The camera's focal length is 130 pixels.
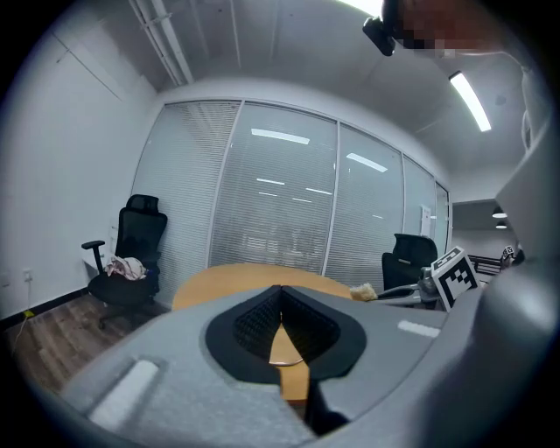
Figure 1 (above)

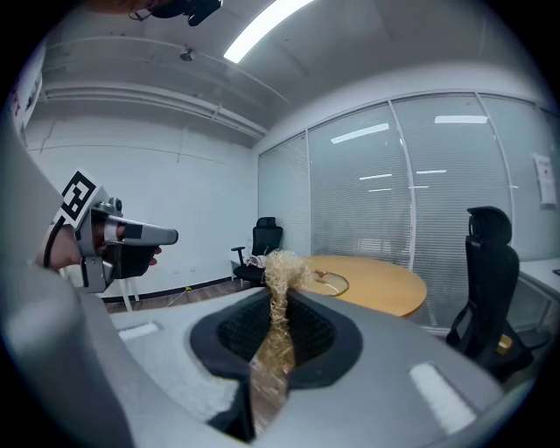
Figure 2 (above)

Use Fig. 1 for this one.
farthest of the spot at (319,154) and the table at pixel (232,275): The spot at (319,154).
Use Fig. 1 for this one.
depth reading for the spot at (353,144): 1.300 m.
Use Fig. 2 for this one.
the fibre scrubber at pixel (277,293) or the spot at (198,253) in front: The fibre scrubber at pixel (277,293).
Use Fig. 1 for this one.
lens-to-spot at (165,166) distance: 1.067 m.
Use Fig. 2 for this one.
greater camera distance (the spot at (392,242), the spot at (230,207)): The spot at (230,207).
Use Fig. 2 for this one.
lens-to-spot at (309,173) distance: 1.653 m.
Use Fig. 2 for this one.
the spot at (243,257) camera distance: 2.426 m.
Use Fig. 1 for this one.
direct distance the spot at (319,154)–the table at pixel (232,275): 1.340 m.
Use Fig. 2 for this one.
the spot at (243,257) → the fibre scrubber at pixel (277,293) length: 2.506 m.
